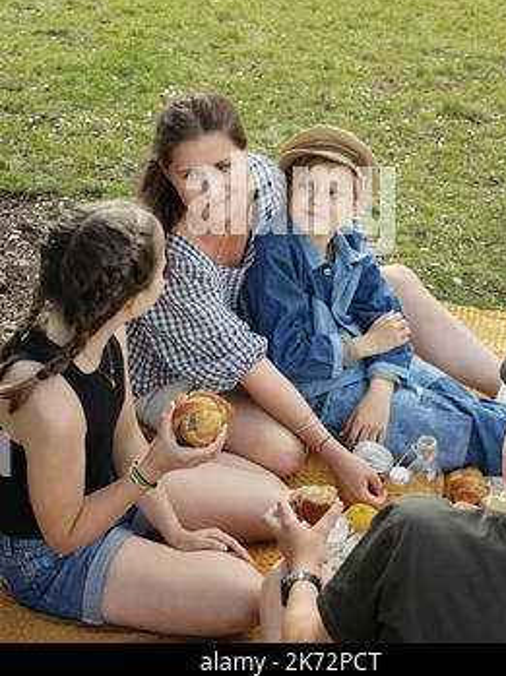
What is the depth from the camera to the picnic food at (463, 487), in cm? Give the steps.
Edge pixels: (443, 486), (489, 487)
Physical size parallel to the image plane ≈ 15.6 cm
Size in pixels = sqrt((489 - 443)^2 + (487 - 486)^2) = 46 px
Focal length ≈ 1150 px
Distance from the camera = focal length * physical size / size in pixels = 1150 * 15.6 / 46 = 390.0 cm
